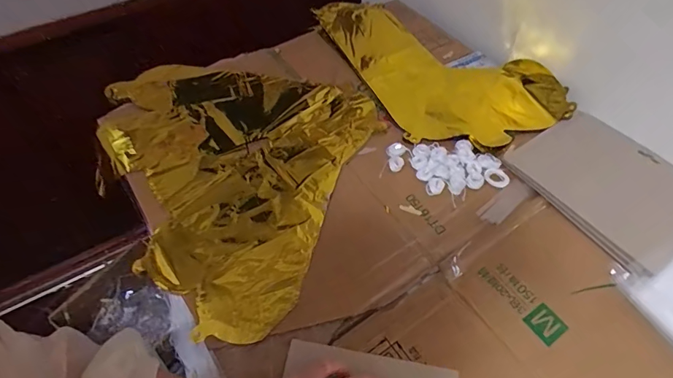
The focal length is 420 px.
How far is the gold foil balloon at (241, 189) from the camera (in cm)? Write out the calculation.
Endpoints: (98, 127), (387, 127)
Actual size ≈ 38.9 cm
Size in pixels = 387 − 98 = 289 px
Depth = focal length × actual size ÷ size in pixels = 420 × 38.9 ÷ 289 = 56.5 cm
